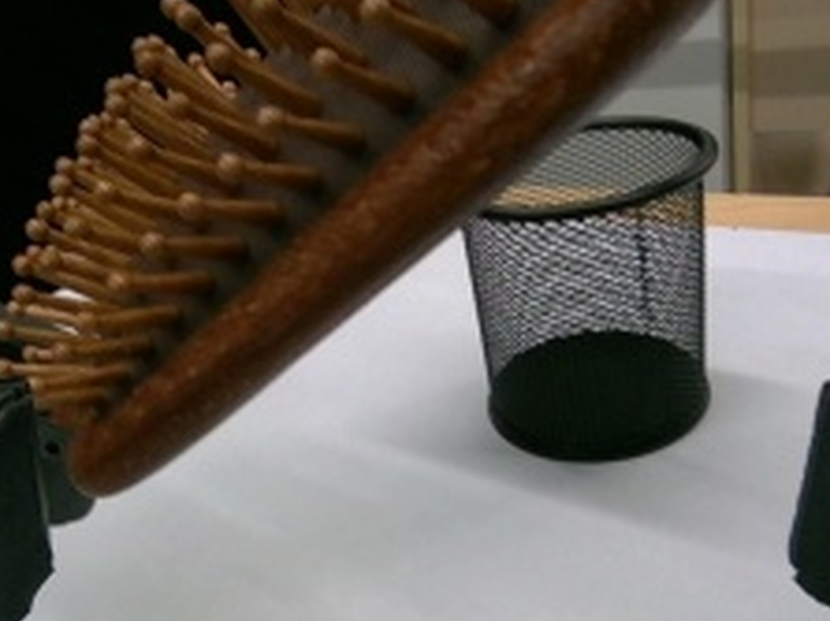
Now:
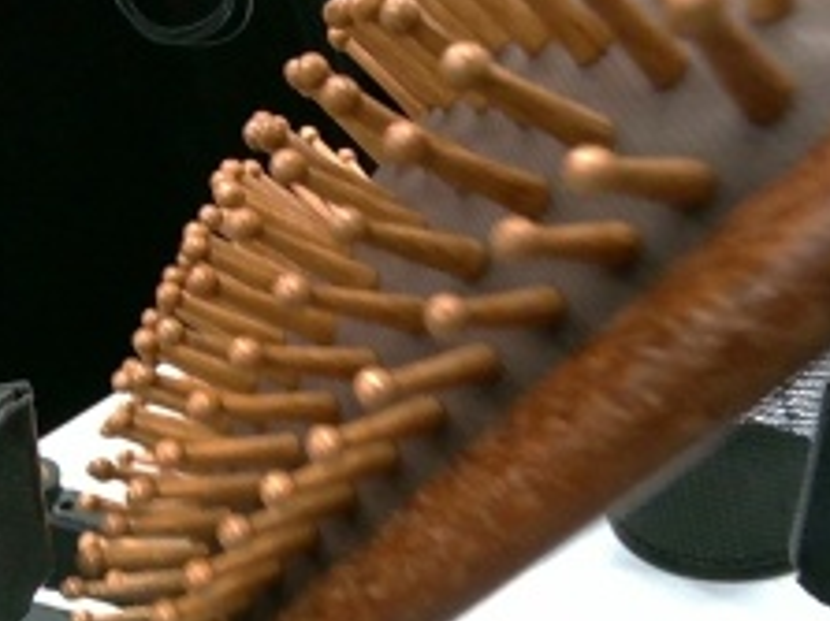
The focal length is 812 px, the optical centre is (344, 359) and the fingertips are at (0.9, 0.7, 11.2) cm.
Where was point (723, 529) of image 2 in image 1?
[589, 418]
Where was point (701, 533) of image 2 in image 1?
[568, 421]
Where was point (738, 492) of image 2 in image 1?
[605, 385]
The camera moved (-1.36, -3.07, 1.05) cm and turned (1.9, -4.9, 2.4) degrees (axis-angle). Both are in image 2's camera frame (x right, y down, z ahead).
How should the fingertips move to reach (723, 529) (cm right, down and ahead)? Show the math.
Same point in image 1: (589, 418)
Lens distortion: small
Corrected for the turn = (589, 418) rotated by (-1.9, 4.9, -2.4) degrees = (671, 435)
Shift in y = 435 - 529 = -94 px
Pixels from centre = 435 - 359 = 76 px
Depth = (focal length * move down - pixels from centre * move ahead) / shift = (812 * (-3.07) - 76 * 1.05) / (-94) = (-2492.84 - 79.8) / (-94) = -2572.64 / (-94) = 27.4 cm
Right of the camera ≈ 12.9 cm
Down from the camera ≈ 5.8 cm
Offset = (right, down, depth) - fingertips = (12.9, 5.8, 27.4) - (0.9, 0.7, 11.2) = (12.0, 5.1, 16.2) cm
Between the fingers? no
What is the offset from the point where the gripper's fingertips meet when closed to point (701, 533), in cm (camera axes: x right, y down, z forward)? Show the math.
Same point in image 1: (568, 421)
Lens distortion: small
Corrected for the turn = (568, 421) rotated by (-1.9, 4.9, -2.4) degrees = (649, 439)
Shift in y = 439 - 533 = -94 px
Pixels from centre = 439 - 359 = 80 px
Depth = (focal length * move down - pixels from centre * move ahead) / shift = (812 * (-3.07) - 80 * 1.05) / (-94) = (-2492.84 - 84) / (-94) = -2576.84 / (-94) = 27.4 cm
Right of the camera = (x - centre x) * depth / focal length = (701 - 344) * 27.4 / 812 = 12.0 cm
Down from the camera = (y - centre y) * depth / focal length = (533 - 359) * 27.4 / 812 = 5.9 cm
Offset = (right, down, depth) - fingertips = (12.0, 5.9, 27.4) - (0.9, 0.7, 11.2) = (11.1, 5.2, 16.2) cm
Between the fingers? no
